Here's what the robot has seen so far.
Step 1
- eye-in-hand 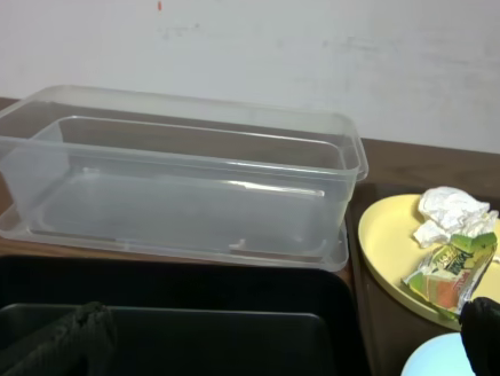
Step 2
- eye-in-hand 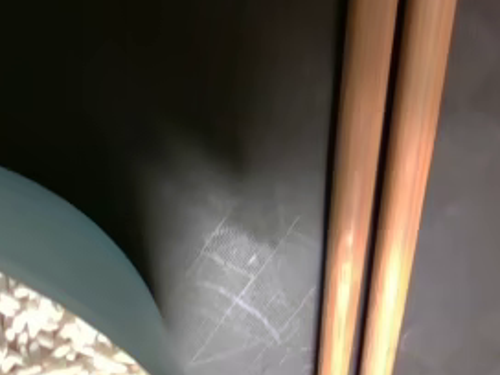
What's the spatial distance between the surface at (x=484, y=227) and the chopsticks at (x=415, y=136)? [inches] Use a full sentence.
The distance separating the surface at (x=484, y=227) and the chopsticks at (x=415, y=136) is roughly 1.0 inches.
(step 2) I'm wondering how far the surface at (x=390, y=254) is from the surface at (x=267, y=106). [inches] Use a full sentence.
The actual distance between the surface at (x=267, y=106) and the surface at (x=390, y=254) is close to 1.6 inches.
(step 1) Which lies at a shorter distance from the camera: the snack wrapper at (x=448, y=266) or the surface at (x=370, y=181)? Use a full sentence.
The snack wrapper at (x=448, y=266) and the surface at (x=370, y=181) differ in depth, and the closer of them is the snack wrapper at (x=448, y=266).
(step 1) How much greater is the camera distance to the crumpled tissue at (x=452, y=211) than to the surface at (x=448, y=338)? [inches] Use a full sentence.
Along the viewing axis, the crumpled tissue at (x=452, y=211) lies beyond the surface at (x=448, y=338) by 5.9 inches.
